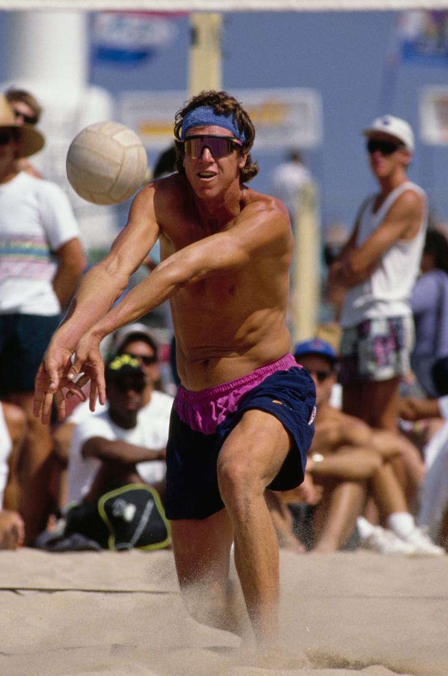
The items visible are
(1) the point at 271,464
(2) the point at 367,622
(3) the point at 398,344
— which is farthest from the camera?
(3) the point at 398,344

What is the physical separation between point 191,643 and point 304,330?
12.5 meters

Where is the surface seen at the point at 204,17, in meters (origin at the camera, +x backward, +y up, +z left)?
(-14.15, 2.04, 0.12)

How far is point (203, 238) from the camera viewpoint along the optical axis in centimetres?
711

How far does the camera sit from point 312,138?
38.4 m

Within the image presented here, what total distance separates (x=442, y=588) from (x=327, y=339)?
4027 millimetres

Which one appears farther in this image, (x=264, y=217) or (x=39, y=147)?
(x=39, y=147)

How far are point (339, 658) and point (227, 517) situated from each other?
78 centimetres

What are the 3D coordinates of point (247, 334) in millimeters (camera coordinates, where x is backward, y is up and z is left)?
(-7153, 10, -76)

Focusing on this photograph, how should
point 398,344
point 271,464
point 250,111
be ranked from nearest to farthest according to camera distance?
1. point 271,464
2. point 398,344
3. point 250,111

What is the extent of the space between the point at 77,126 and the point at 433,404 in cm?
2486

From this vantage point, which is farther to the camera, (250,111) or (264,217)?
(250,111)

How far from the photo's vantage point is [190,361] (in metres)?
7.31

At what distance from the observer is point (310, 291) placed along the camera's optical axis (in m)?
20.2

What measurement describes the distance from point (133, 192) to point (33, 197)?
292 cm

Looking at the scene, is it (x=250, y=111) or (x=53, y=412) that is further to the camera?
(x=250, y=111)

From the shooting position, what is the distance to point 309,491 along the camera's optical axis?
9.94 m

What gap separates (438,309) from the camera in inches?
568

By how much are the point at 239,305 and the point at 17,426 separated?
4.26 metres

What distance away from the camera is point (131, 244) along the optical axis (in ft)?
22.4

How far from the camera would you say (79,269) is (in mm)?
11031

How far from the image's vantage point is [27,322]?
10.9m

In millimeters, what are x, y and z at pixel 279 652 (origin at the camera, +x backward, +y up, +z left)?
(-6379, -898, -159)
